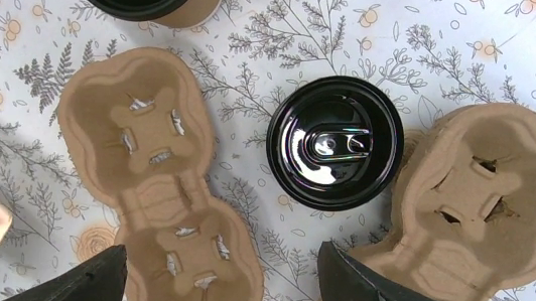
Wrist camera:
the black lid at (333, 139) how wide
Answer:
90 mm.
How far apart, point to point, are the brown cup carrier at (132, 114) and the black lid at (333, 139)?
Answer:
159 mm.
